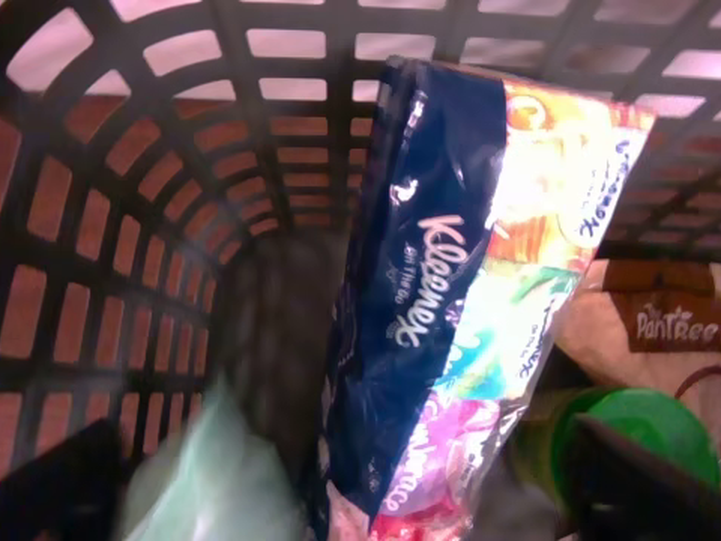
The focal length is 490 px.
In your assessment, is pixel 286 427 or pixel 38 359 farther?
pixel 286 427

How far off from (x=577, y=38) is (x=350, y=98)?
81 mm

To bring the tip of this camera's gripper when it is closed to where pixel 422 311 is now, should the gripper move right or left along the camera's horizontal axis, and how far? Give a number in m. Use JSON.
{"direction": "right", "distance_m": 0.019}

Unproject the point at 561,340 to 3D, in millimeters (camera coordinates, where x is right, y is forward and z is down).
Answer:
(120, 289, 42)

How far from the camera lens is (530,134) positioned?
0.128 m

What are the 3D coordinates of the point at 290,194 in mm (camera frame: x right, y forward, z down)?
(-38, 265, -41)

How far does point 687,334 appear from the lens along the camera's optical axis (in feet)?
0.909

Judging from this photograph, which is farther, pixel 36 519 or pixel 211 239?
pixel 211 239

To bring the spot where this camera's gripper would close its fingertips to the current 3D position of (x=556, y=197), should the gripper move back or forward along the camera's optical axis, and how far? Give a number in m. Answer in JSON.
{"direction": "forward", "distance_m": 0.039}

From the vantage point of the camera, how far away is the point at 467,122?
12.7cm

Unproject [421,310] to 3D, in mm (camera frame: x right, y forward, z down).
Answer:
(18, 142, 12)

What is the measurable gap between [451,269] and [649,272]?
215mm

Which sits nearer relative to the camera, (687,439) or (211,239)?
(687,439)

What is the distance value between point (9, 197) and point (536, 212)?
144mm

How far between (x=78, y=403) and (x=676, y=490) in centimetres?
17.4

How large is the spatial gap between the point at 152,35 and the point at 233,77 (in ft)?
0.105

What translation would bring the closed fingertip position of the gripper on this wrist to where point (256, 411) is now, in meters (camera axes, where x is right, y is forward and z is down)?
(-0.060, 0.189, 0.048)

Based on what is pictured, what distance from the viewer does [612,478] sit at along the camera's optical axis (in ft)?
0.247

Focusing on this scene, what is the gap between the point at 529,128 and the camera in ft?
0.420

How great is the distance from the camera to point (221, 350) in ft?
0.942

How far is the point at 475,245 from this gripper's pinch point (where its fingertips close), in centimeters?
6.6

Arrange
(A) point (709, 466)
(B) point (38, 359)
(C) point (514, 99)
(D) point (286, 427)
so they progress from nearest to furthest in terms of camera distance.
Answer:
1. (C) point (514, 99)
2. (B) point (38, 359)
3. (A) point (709, 466)
4. (D) point (286, 427)

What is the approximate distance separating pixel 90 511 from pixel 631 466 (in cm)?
8.6

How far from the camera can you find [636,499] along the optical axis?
0.229ft

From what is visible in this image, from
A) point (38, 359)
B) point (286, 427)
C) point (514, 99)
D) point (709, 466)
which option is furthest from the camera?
point (286, 427)

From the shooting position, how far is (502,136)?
0.128 meters

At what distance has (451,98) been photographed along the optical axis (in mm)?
126
